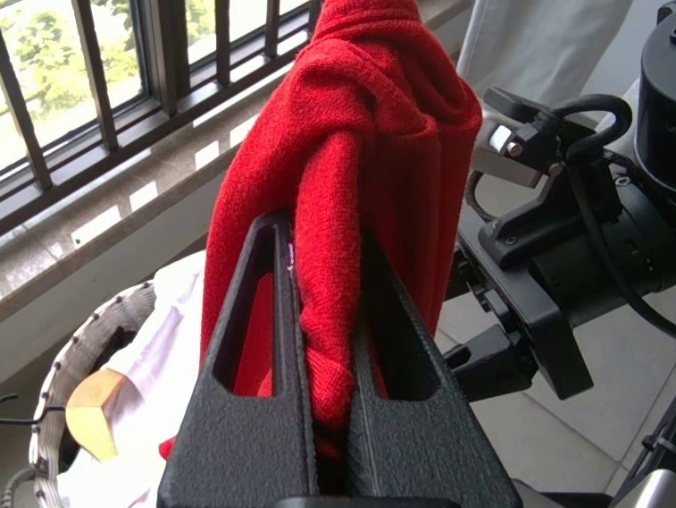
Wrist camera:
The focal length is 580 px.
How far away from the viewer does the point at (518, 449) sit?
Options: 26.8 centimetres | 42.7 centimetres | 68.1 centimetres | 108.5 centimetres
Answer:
108.5 centimetres
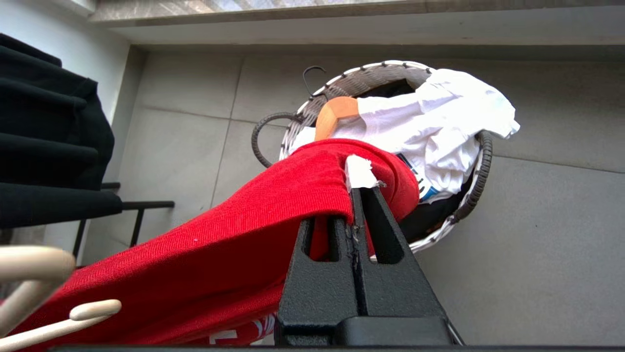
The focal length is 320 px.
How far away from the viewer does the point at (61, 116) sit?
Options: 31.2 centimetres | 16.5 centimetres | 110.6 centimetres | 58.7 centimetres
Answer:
58.7 centimetres
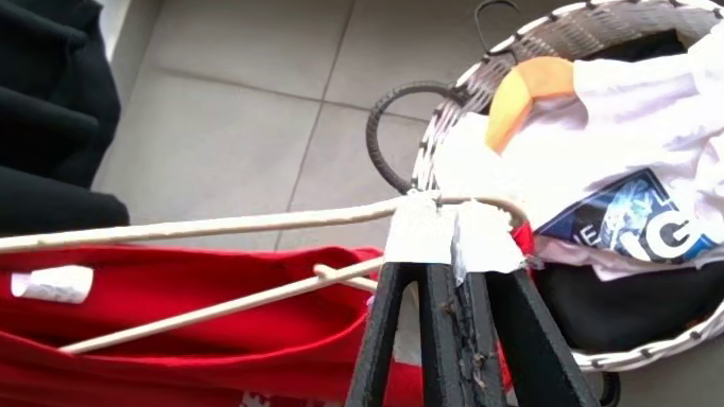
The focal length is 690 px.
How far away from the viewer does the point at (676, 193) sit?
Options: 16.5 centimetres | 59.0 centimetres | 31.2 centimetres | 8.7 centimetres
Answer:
59.0 centimetres
